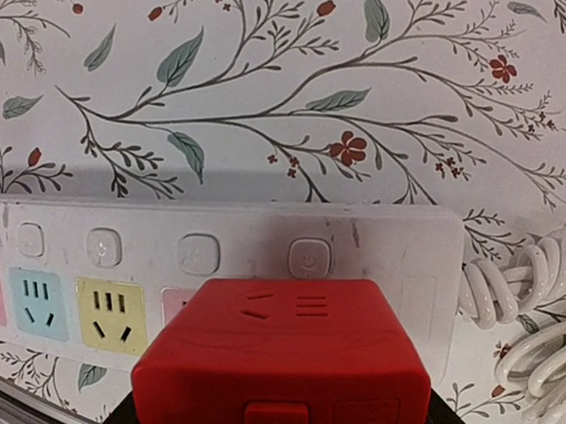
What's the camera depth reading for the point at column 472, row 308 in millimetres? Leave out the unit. 142
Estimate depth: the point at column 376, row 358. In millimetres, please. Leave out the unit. 69
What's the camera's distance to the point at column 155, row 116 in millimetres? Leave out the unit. 168
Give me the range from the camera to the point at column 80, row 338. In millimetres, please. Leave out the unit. 152
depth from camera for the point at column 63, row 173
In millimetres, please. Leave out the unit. 175
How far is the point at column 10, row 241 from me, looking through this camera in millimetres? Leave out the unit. 149
